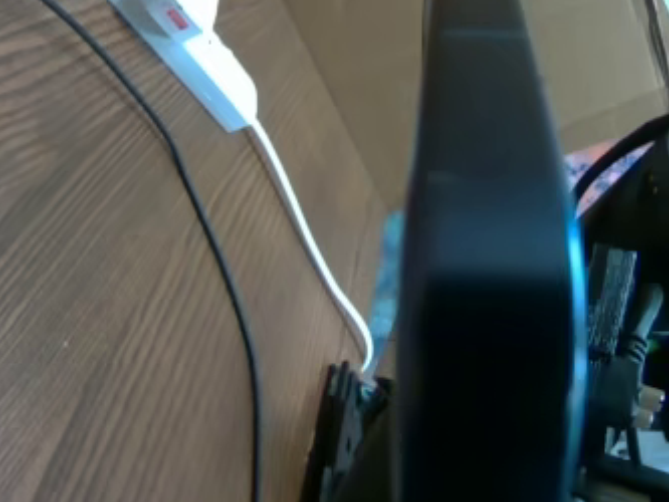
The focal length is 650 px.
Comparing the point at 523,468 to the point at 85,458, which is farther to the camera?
the point at 85,458

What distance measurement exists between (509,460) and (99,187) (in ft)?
1.29

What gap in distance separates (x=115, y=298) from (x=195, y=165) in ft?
0.51

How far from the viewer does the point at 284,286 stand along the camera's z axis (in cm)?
59.7

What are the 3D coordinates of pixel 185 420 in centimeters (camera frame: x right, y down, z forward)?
(-8.8, 10.2, 41.9)

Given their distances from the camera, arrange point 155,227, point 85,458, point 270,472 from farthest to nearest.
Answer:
point 270,472 → point 155,227 → point 85,458

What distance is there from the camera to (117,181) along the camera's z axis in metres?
0.43

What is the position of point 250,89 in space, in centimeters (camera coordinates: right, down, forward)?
(-7.3, -14.5, 59.1)

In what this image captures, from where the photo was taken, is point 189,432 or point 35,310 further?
point 189,432

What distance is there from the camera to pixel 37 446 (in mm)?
322

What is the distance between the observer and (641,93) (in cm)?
84.6

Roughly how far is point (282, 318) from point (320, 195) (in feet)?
0.71

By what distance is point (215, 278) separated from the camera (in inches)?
19.72

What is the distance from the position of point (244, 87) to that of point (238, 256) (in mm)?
154

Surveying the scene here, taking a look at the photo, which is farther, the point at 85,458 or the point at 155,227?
the point at 155,227

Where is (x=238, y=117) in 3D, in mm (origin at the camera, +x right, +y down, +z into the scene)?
(-81, -116, 575)

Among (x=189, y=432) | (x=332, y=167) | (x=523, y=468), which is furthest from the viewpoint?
(x=332, y=167)

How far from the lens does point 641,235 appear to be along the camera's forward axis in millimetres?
206

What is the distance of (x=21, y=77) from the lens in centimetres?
38.2

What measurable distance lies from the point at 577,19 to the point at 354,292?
460 mm

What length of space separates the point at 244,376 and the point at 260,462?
0.202ft

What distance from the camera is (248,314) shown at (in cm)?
52.8

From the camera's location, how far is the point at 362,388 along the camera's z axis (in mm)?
654
